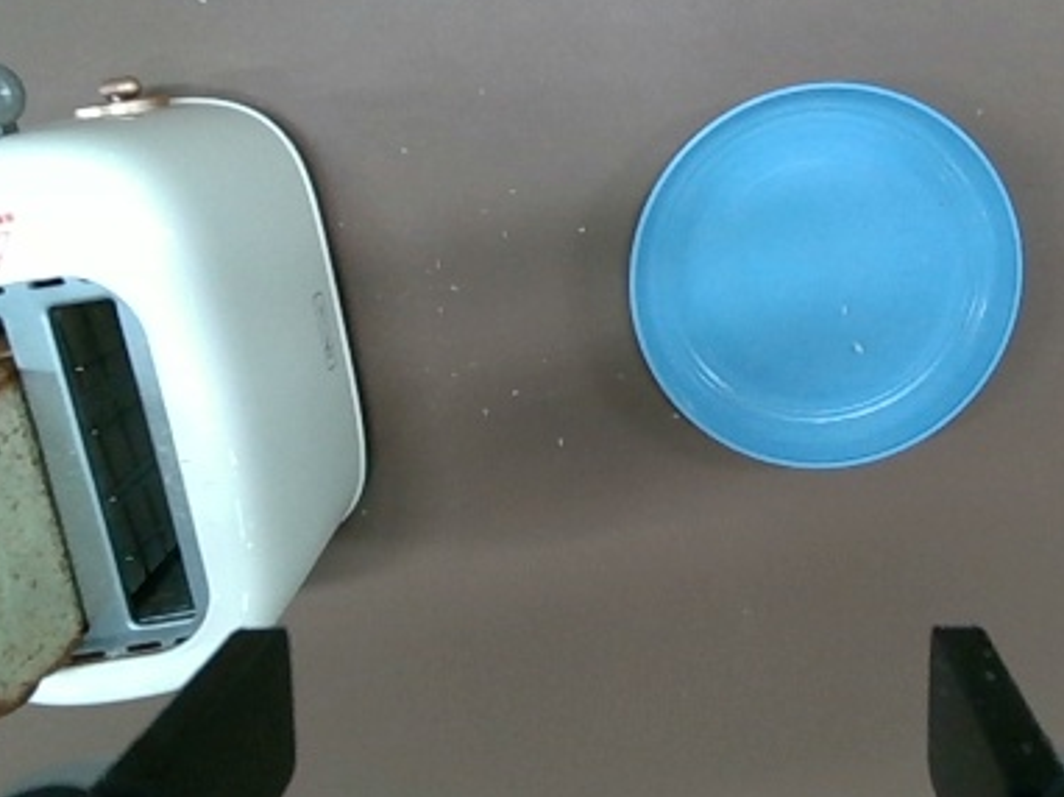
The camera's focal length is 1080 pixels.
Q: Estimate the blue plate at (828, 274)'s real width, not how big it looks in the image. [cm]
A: ~20.0 cm
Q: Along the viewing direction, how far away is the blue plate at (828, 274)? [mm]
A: ~556 mm
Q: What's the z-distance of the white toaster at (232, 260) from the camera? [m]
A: ~0.421 m
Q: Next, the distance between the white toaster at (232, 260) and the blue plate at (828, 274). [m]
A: ~0.285 m
